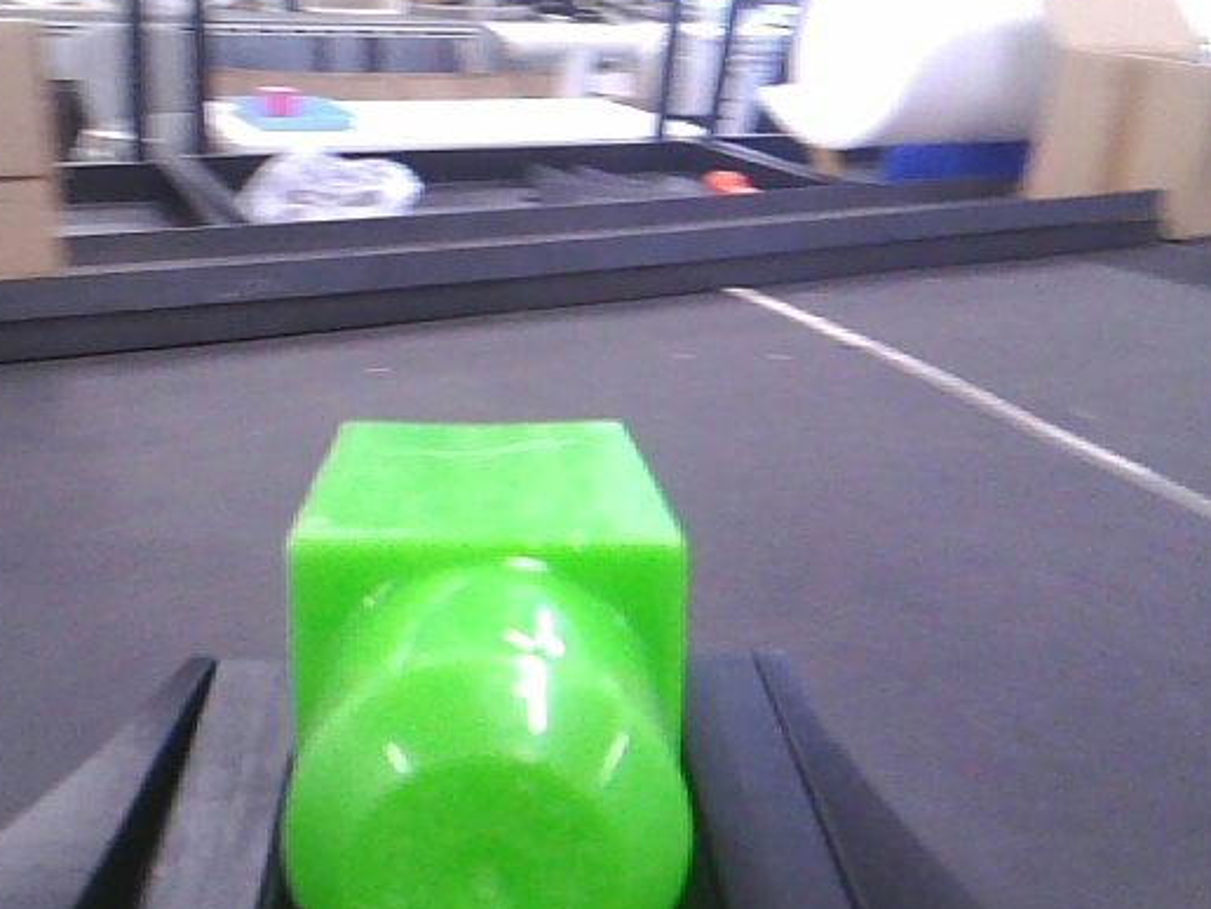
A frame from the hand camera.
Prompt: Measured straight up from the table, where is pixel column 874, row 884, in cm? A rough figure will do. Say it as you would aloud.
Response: Thirty-two centimetres

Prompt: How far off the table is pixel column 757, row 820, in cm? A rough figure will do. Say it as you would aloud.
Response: Thirty-two centimetres

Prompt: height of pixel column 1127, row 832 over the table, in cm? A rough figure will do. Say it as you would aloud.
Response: Zero centimetres

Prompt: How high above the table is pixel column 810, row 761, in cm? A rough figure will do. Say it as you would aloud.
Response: Thirty-two centimetres

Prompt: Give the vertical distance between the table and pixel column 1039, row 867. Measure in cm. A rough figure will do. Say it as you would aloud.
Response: Zero centimetres

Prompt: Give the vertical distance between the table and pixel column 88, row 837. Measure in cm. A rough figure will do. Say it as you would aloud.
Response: Thirty-two centimetres

